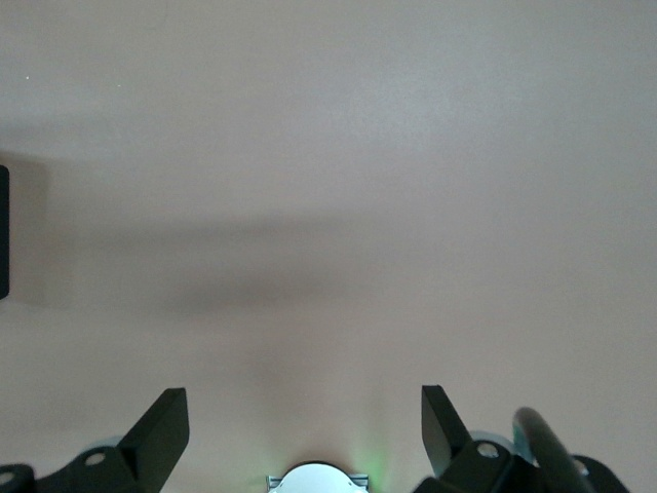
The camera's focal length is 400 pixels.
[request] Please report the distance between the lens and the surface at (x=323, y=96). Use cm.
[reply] 58.3 centimetres
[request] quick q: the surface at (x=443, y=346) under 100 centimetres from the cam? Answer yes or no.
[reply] yes
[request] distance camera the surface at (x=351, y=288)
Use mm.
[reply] 648 millimetres
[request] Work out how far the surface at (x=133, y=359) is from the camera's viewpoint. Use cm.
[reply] 70.0 centimetres
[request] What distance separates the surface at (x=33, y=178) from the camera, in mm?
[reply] 633 millimetres
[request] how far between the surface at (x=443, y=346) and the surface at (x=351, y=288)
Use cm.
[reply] 18.5 centimetres
